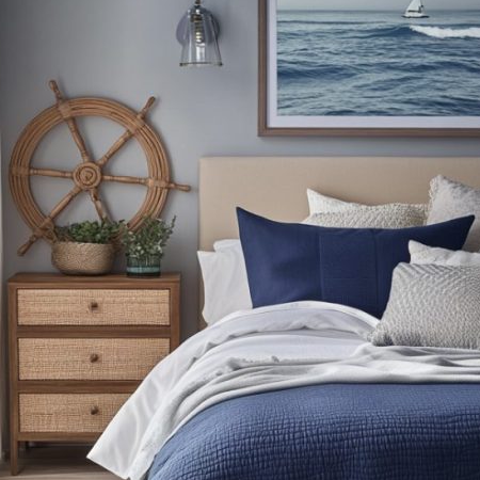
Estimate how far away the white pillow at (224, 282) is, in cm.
459.0
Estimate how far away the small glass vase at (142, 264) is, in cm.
456.2
